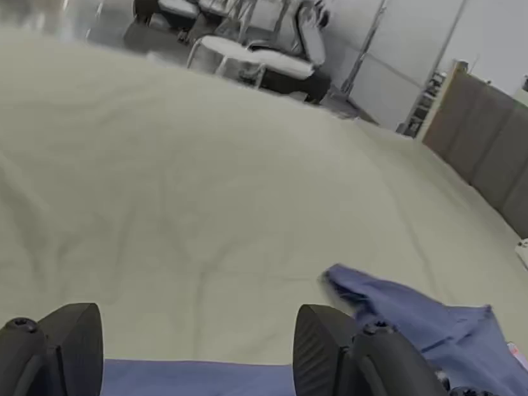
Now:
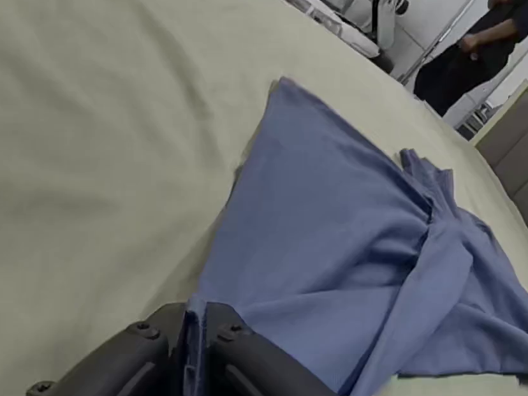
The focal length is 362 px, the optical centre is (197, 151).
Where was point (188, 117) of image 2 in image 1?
[35, 295]
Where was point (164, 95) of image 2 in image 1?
[13, 279]
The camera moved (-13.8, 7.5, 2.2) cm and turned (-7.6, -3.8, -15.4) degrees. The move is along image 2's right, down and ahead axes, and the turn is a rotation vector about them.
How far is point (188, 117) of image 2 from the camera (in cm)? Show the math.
Match in image 1: (35, 295)
Lens distortion: too large to triangulate
Depth by eye ≈ 27.9 cm
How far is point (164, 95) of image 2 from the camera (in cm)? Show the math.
Match in image 1: (13, 279)
Lens distortion: too large to triangulate
Depth by eye ≈ 28.3 cm
